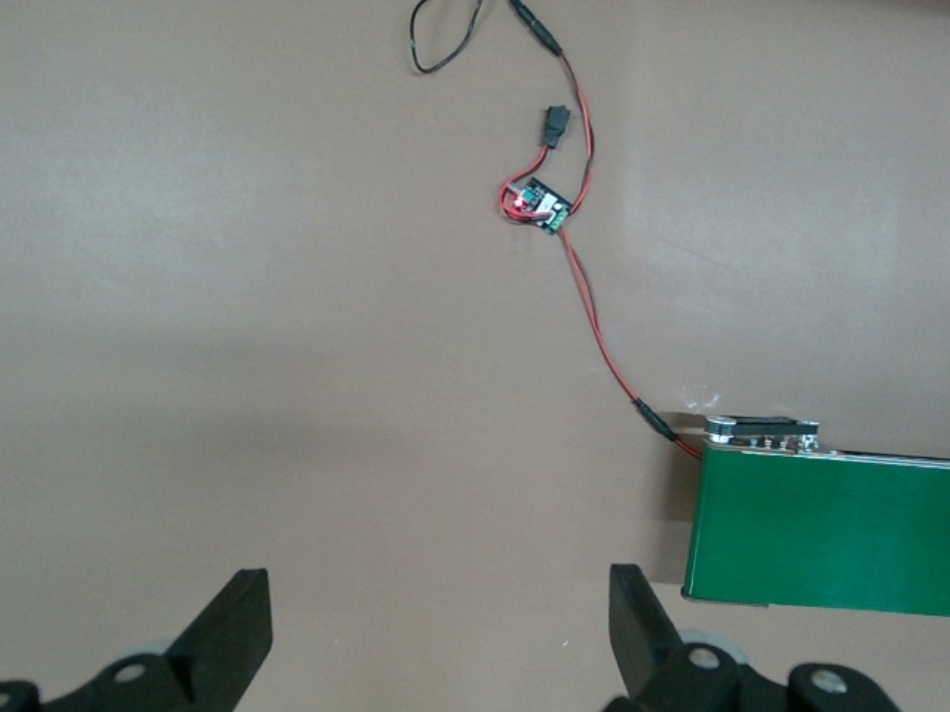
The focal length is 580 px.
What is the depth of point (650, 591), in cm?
13.5
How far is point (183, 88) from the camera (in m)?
0.54
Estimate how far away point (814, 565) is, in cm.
54.7
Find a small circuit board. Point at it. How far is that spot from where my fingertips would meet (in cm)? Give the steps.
Where the fingertips would meet: pixel (443, 579), depth ≈ 16.4 cm
Small circuit board: pixel (536, 199), depth ≈ 54.9 cm
Ahead = object depth - fingertip depth = 54.9 - 16.4 = 38.5 cm
Right of the fingertips ≈ 6.5 cm
Down from the fingertips ≈ -21.8 cm
Straight-line distance = √(ahead² + right² + down²) = √(38.5² + 6.5² + (-21.8)²) = 44.7 cm
